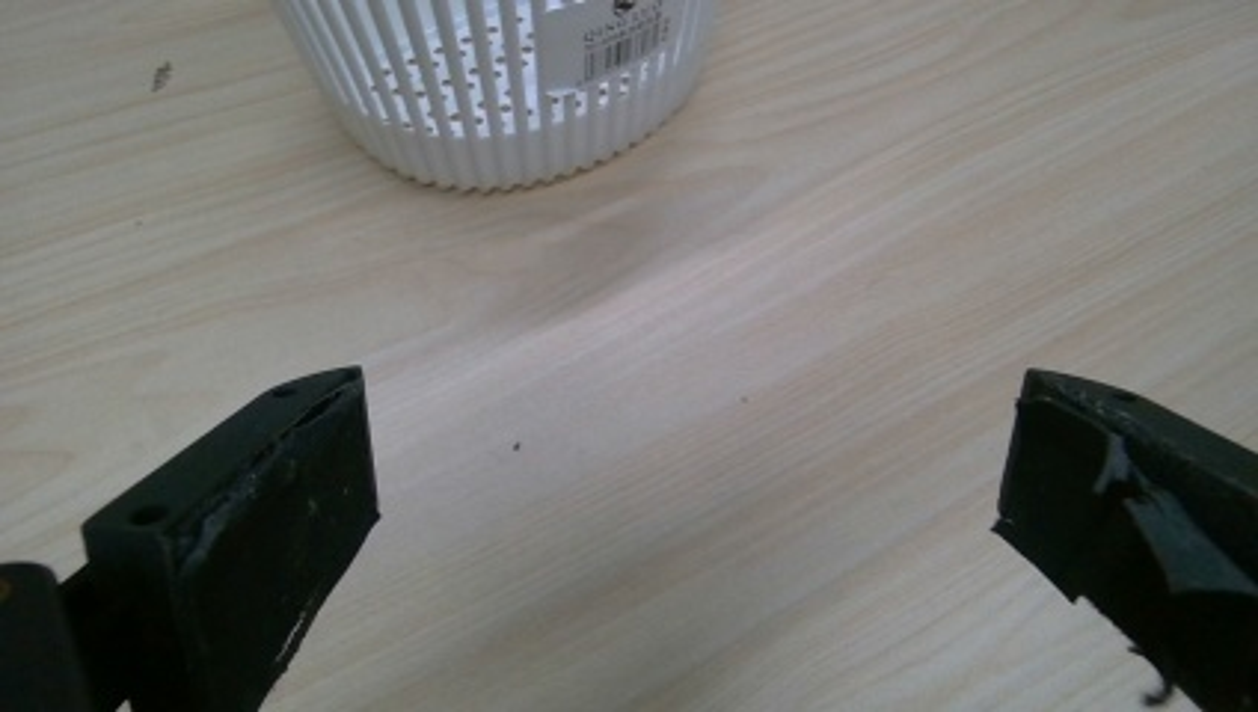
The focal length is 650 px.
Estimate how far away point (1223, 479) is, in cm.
6.1
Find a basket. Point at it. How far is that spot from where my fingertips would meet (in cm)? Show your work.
Where the fingertips would meet: pixel (683, 398), depth ≈ 11.4 cm
Basket: pixel (494, 90), depth ≈ 18.7 cm
Ahead = object depth - fingertip depth = 18.7 - 11.4 = 7.3 cm
Right of the fingertips ≈ -4.9 cm
Down from the fingertips ≈ -8.5 cm
Straight-line distance = sqrt(ahead^2 + right^2 + down^2) = sqrt(7.3^2 + (-4.9)^2 + (-8.5)^2) = 12.2 cm
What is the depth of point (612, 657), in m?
0.169
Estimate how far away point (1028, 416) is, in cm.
8.3
